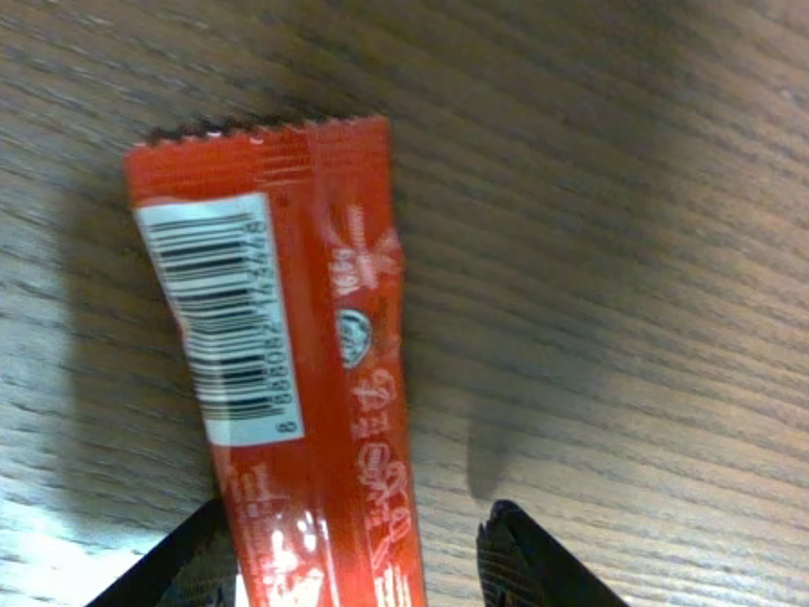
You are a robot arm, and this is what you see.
1. The red packet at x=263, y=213 — how much sideways and how much up or down to line up in inches? Roughly is fine. Say it as you would aloud.
Left zero inches, up two inches.
